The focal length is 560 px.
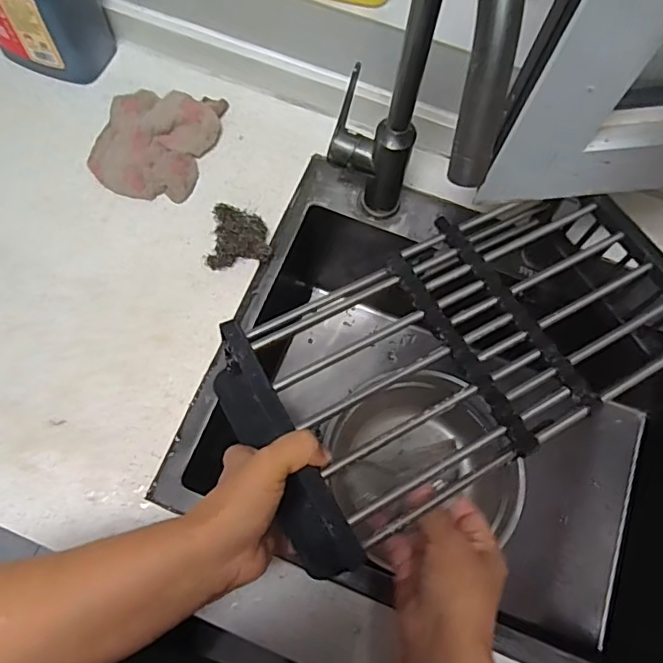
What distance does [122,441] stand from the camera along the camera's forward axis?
0.56 metres

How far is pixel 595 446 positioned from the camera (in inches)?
38.72

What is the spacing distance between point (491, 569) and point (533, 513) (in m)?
0.72

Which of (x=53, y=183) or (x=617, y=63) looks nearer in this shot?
(x=617, y=63)

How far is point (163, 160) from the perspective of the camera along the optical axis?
0.66m

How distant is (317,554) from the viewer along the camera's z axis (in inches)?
17.17

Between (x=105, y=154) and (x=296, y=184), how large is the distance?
234 millimetres

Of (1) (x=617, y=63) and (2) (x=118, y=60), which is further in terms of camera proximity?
(2) (x=118, y=60)

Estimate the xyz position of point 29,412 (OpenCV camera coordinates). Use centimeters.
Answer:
(-30.9, 8.2, 56.0)

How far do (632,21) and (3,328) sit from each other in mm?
611

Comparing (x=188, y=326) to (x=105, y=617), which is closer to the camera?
(x=105, y=617)

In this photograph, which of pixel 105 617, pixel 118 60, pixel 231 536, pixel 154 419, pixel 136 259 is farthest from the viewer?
pixel 118 60

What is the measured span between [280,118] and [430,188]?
0.699 feet

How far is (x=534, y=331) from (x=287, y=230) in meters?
0.33

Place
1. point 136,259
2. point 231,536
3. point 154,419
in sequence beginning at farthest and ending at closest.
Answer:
point 136,259
point 154,419
point 231,536

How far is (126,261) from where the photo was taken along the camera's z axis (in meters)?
0.63

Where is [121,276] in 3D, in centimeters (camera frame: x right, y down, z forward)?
(-23.8, -6.2, 62.2)

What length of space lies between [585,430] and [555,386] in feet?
2.15

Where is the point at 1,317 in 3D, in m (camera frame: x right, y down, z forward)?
(-0.356, -0.015, 0.588)

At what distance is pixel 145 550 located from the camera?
32.5 centimetres

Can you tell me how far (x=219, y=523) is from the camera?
344 millimetres

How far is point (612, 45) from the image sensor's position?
34.7 centimetres

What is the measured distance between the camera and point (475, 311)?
451 millimetres
